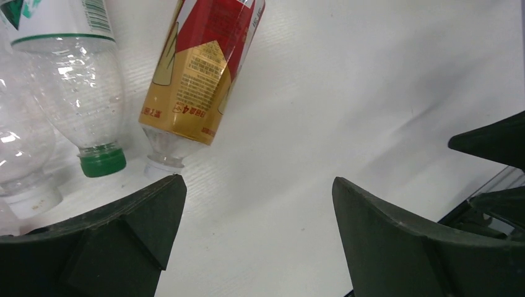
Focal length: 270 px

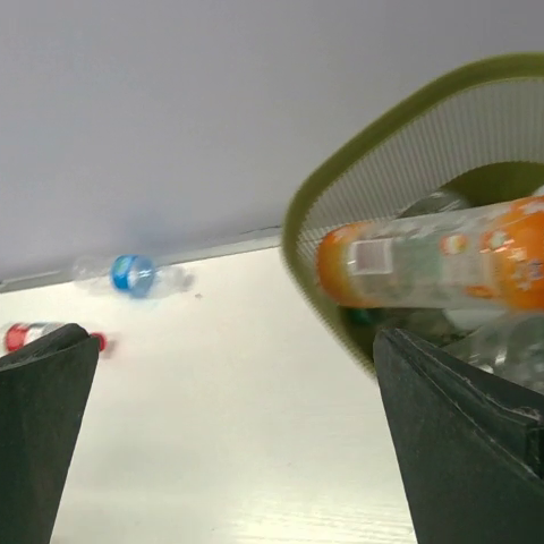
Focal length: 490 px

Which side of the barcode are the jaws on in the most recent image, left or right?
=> left
